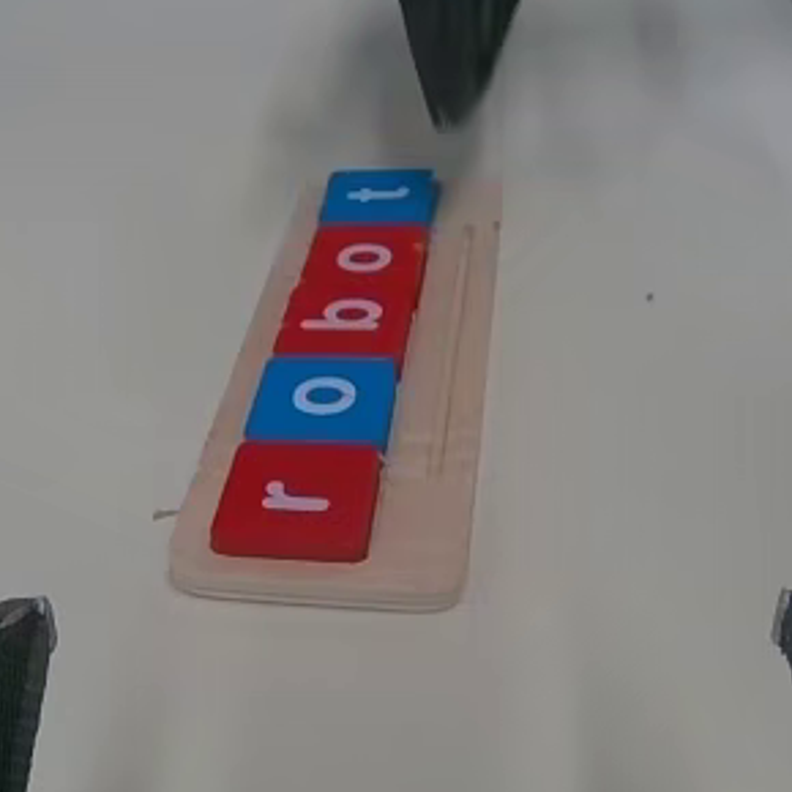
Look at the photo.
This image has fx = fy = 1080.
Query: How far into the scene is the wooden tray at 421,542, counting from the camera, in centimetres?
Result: Estimated at 21.4 centimetres.
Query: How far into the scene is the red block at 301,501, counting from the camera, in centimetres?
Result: Estimated at 21.8 centimetres.
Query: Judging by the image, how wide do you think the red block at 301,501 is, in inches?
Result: About 1.2 inches across.
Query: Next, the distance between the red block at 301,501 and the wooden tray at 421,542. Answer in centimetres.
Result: I'd say 2.6 centimetres.
